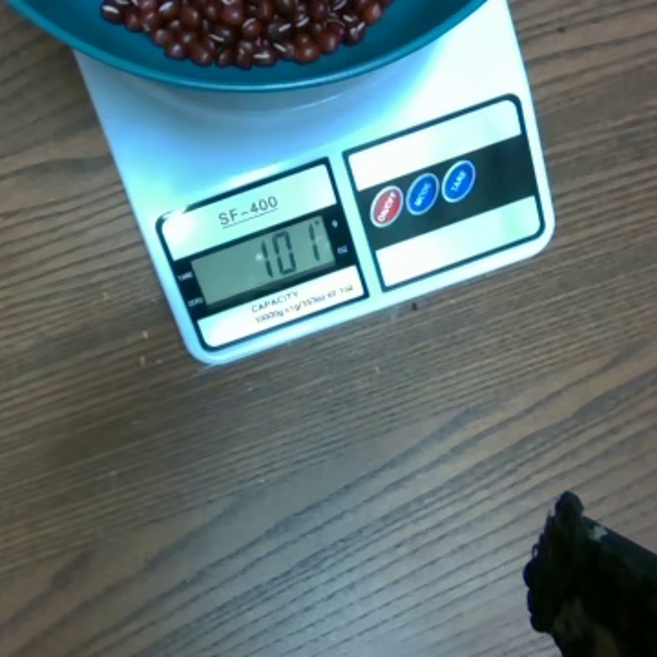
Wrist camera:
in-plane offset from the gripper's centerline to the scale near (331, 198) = 2.4 centimeters right; 1.9 centimeters up
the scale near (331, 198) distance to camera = 22.2 centimeters
